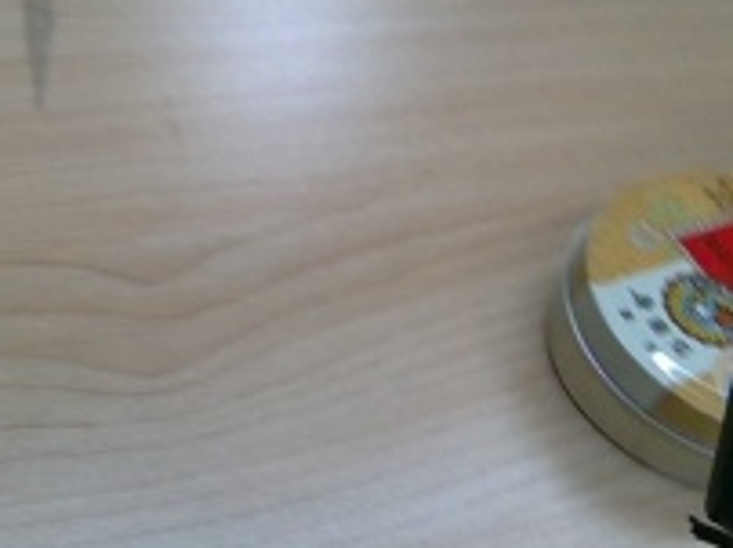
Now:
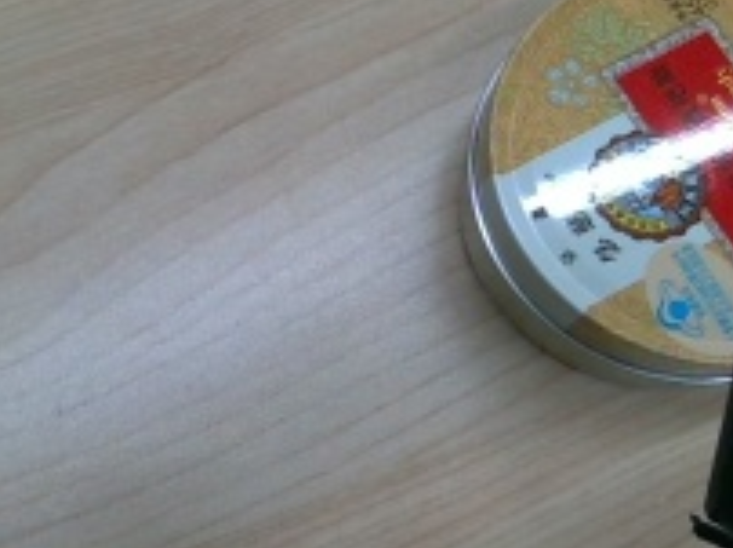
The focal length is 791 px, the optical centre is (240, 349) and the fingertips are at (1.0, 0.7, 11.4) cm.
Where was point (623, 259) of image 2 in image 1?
[694, 356]
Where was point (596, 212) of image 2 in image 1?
[671, 320]
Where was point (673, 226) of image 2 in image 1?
[729, 339]
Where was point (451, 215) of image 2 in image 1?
[540, 337]
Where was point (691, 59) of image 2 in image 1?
[732, 236]
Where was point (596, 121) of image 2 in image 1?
[666, 262]
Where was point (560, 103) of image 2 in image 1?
[638, 246]
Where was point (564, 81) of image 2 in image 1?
[640, 233]
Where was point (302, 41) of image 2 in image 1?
[422, 202]
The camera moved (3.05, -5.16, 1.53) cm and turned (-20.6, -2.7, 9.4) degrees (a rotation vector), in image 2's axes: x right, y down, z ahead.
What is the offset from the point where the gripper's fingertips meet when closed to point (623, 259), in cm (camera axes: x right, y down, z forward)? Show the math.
Match in image 1: (694, 356)
Lens distortion: small
Without the rotation = (694, 356) rotated by (20.6, 2.7, -9.4) degrees = (756, -33)
Disparity in y = -33 - 259 = -292 px
Pixels from centre = -33 - 349 = -382 px
Depth = (focal length * move down - pixels from centre * move ahead) / disparity = (791 * (-5.16) - (-382) * 1.53) / (-292) = (-4081.56 - (-584.46)) / (-292) = -3497.1 / (-292) = 12.0 cm
Right of the camera = (x - centre x) * depth / focal length = (623 - 240) * 12.0 / 791 = 5.8 cm
Down from the camera = (y - centre y) * depth / focal length = (259 - 349) * 12.0 / 791 = -1.4 cm
Offset = (right, down, depth) - fingertips = (5.8, -1.4, 12.0) - (1.0, 0.7, 11.4) = (4.8, -2.1, 0.6) cm
Between the fingers? no
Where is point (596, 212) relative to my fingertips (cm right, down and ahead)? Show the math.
Match in image 1: (671, 320)
Lens distortion: small
Without the rotation = (671, 320) rotated by (20.6, 2.7, -9.4) degrees = (731, -73)
Disparity in y = -73 - 212 = -285 px
Pixels from centre = -73 - 349 = -422 px
Depth = (focal length * move down - pixels from centre * move ahead) / disparity = (791 * (-5.16) - (-422) * 1.53) / (-285) = (-4081.56 - (-645.66)) / (-285) = -3435.9 / (-285) = 12.1 cm
Right of the camera = (x - centre x) * depth / focal length = (596 - 240) * 12.1 / 791 = 5.4 cm
Down from the camera = (y - centre y) * depth / focal length = (212 - 349) * 12.1 / 791 = -2.1 cm
Offset = (right, down, depth) - fingertips = (5.4, -2.1, 12.1) - (1.0, 0.7, 11.4) = (4.4, -2.8, 0.7) cm
Between the fingers? no
